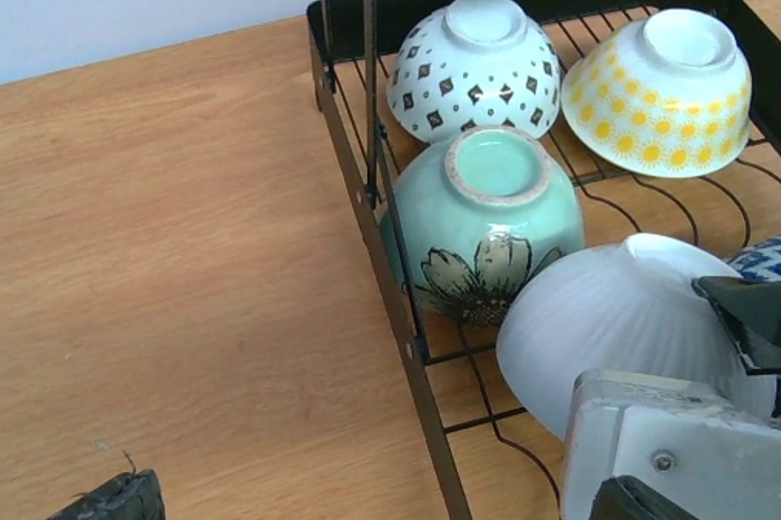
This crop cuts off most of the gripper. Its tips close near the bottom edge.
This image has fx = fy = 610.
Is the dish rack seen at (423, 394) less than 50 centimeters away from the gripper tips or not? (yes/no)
yes
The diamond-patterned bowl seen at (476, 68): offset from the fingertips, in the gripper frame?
5.6 centimeters right, then 3.7 centimeters up, then 30.6 centimeters forward
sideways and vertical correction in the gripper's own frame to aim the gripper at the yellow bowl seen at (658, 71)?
16.3 centimeters right, then 3.6 centimeters up
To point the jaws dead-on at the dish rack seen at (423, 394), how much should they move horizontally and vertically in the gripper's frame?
2.1 centimeters right, then 9.4 centimeters down
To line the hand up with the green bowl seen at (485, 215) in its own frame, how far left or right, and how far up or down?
5.1 centimeters right, then 2.1 centimeters down
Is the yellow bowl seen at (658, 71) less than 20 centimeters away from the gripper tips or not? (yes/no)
no
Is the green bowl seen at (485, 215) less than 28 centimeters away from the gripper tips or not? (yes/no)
yes
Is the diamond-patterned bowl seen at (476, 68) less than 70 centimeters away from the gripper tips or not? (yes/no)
yes
